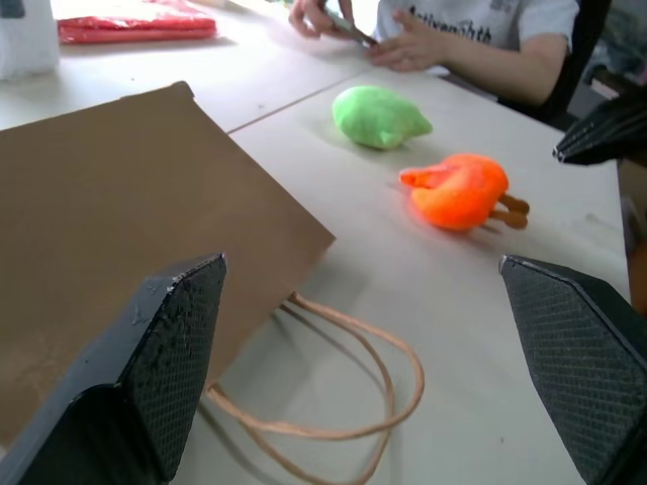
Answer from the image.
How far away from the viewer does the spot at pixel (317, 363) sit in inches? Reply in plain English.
Close to 8.8 in.
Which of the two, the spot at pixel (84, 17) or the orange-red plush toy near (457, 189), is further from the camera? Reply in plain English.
The spot at pixel (84, 17), by depth.
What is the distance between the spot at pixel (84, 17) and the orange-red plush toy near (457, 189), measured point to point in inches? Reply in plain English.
Roughly 16.6 in in a straight line.
